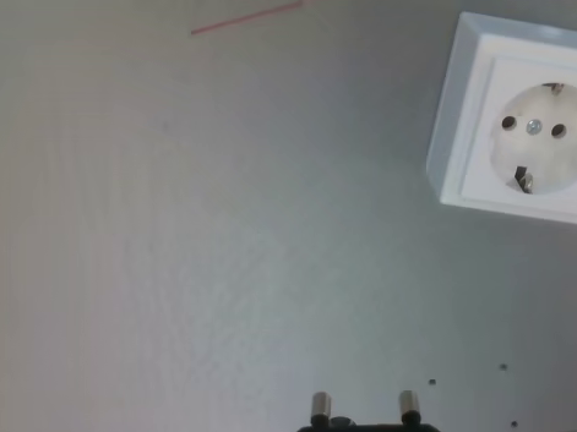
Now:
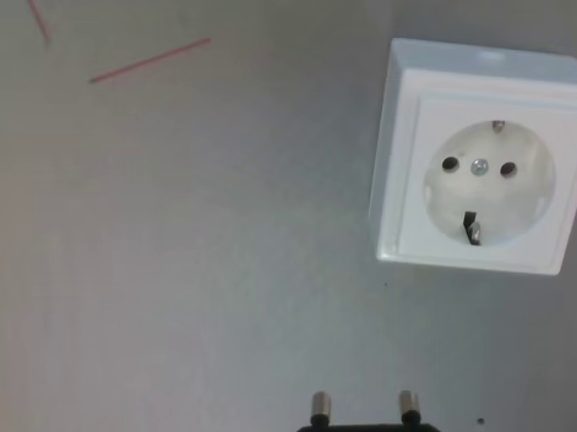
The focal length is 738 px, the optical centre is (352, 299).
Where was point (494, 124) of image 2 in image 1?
[554, 86]
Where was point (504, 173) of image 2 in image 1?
[554, 133]
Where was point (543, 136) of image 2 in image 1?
out of view
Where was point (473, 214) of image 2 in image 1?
[524, 169]
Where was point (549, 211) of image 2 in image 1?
out of view
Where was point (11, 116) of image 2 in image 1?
[116, 60]
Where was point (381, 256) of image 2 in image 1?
[442, 199]
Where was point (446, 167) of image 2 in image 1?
[505, 125]
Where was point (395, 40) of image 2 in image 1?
[464, 14]
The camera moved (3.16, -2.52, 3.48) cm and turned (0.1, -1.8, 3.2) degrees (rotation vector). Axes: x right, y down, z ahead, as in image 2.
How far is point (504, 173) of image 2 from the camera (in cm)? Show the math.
In image 1: (554, 133)
Lens distortion: small
Corrected for the turn = (554, 133) rotated by (-0.1, 1.8, -3.2) degrees = (569, 121)
Parallax in x = 569 - 504 = 65 px
Pixels from centre = 569 - 352 = 217 px
Depth = (focal length × move right - pixels from centre × move ahead) / parallax = (738 × 3.16 - 217 × 3.48) / 65 = (2332.08 - 755.16) / 65 = 1576.92 / 65 = 24.3 cm
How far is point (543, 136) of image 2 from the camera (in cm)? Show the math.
In image 1: out of view, so can't triangulate
Depth ≈ 21.9 cm
